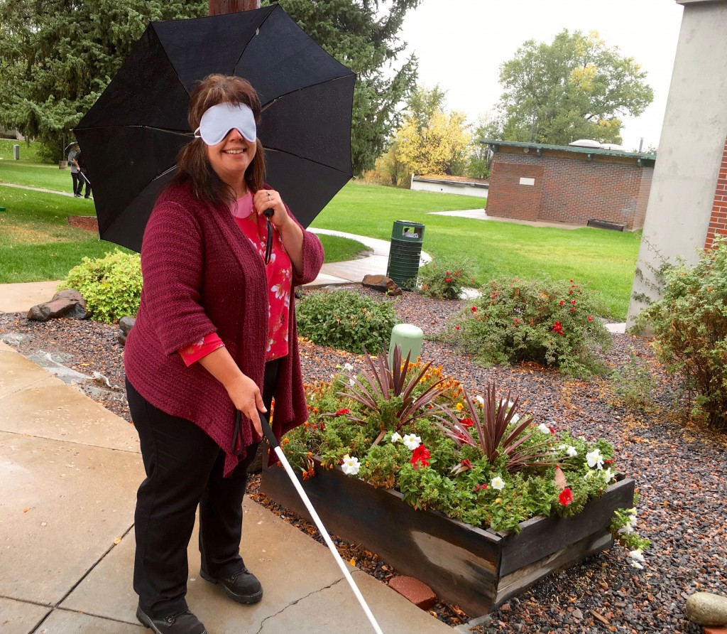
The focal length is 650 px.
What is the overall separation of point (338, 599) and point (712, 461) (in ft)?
9.70

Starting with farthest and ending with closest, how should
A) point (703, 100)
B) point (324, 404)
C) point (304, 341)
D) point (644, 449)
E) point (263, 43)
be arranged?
point (703, 100) > point (304, 341) > point (644, 449) > point (324, 404) > point (263, 43)

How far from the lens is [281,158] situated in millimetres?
2535

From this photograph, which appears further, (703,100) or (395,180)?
(395,180)

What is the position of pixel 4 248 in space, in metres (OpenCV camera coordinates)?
(-5.47, -1.04, 9.96)

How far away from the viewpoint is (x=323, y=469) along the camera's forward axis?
298 centimetres

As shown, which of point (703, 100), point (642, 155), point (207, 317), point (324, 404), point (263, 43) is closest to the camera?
point (207, 317)

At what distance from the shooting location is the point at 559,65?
67250 millimetres

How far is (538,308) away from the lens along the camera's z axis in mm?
6328

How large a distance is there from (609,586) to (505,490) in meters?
0.68

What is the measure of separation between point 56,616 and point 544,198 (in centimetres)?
3136

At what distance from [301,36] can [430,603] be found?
230cm

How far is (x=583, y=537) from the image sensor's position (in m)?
2.88

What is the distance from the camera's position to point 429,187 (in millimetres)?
49500

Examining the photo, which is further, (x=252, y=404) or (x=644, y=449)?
(x=644, y=449)

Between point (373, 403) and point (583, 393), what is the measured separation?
2.91 m

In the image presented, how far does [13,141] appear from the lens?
44.1m

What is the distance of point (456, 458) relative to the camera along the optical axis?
9.68ft

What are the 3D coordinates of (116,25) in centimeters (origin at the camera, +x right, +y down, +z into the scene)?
(-423, -499, 1120)

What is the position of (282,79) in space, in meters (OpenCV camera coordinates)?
(-0.30, -0.88, 2.43)

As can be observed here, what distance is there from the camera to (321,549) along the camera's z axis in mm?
2898

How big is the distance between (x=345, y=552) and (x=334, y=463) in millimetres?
393
